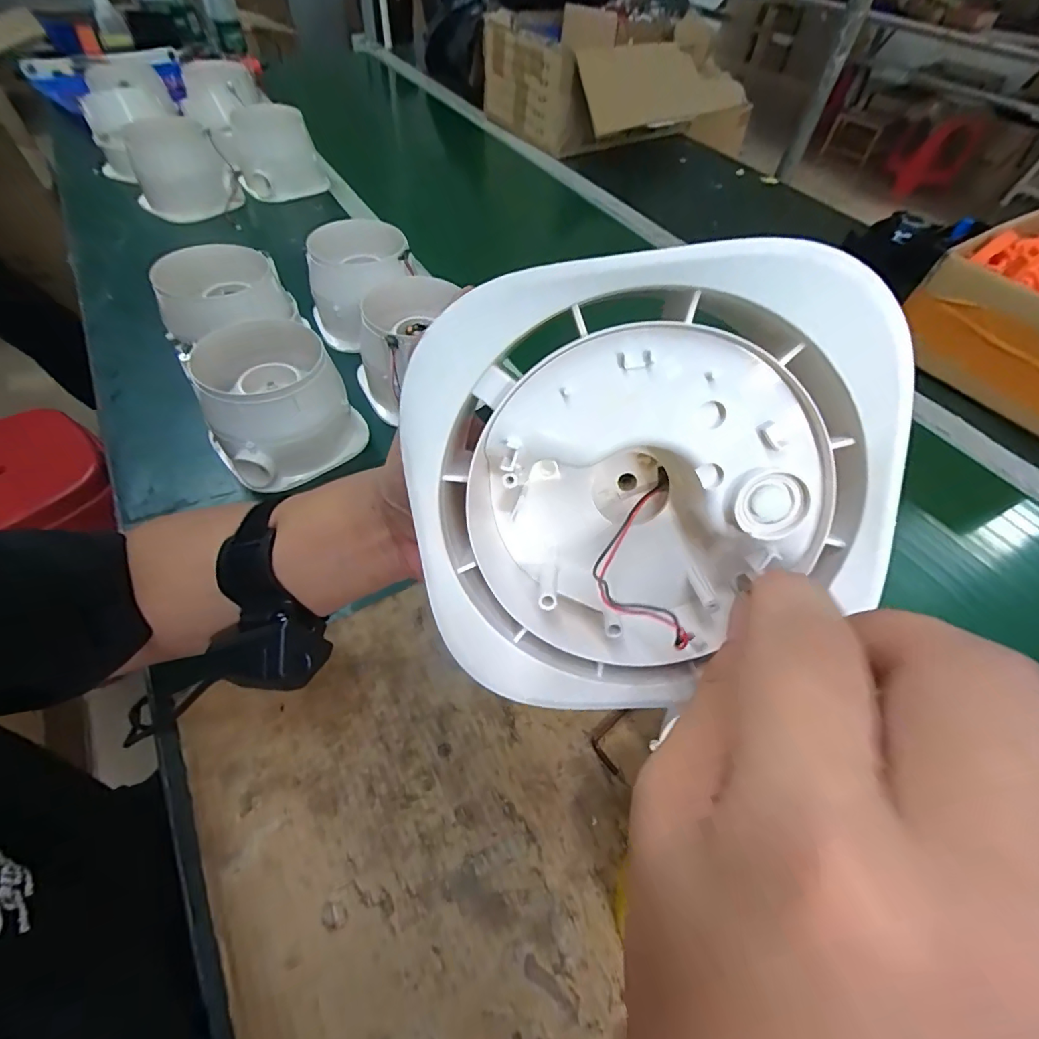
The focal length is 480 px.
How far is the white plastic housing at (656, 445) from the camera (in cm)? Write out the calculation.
Endpoints: (401, 458), (907, 458)
Real size ≈ 16.2 cm
Size in pixels = 907 - 401 = 506 px
Distance from the camera = focal length · real size / size in pixels = 480 · 16.2 / 506 = 15.4 cm
